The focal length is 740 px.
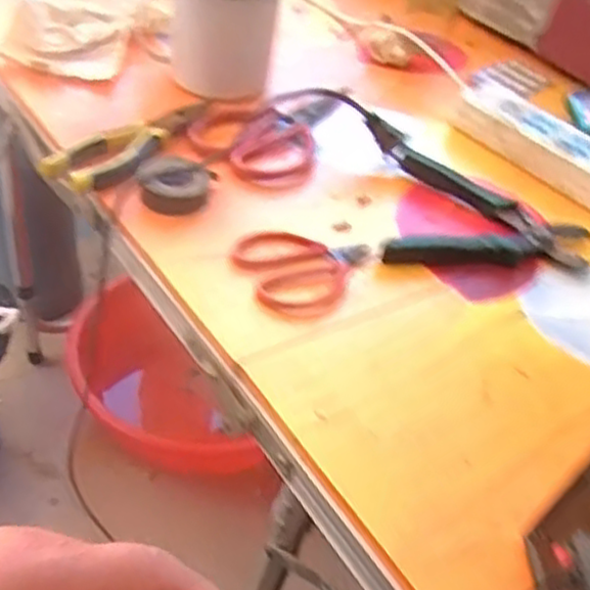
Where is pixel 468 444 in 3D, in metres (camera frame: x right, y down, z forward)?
(0.104, 0.090, 0.445)

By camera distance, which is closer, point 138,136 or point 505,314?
point 505,314

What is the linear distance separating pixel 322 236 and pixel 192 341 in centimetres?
13.2

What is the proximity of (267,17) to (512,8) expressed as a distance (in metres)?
0.312

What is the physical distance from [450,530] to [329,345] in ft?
0.468

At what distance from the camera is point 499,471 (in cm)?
43.5

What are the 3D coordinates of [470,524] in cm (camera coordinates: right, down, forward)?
(9.6, 12.6, 40.3)

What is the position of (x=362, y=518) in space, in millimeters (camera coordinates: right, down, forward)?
(37, 122, 395)

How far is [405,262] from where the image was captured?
1.838ft

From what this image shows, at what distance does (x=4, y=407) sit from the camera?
110.2 centimetres

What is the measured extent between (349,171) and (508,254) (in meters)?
0.154

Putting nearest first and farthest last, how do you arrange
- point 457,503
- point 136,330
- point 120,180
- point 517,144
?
1. point 457,503
2. point 120,180
3. point 517,144
4. point 136,330

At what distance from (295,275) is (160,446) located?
50.0 cm

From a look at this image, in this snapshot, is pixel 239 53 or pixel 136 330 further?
pixel 136 330

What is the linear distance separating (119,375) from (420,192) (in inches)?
26.22

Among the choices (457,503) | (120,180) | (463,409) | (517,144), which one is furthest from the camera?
(517,144)

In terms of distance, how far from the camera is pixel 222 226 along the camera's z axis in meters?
0.556

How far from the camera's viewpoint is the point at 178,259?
53.5 centimetres

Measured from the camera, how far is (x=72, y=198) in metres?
0.600

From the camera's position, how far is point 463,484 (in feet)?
1.387

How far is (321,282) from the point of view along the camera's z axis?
523 millimetres

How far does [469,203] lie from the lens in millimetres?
630
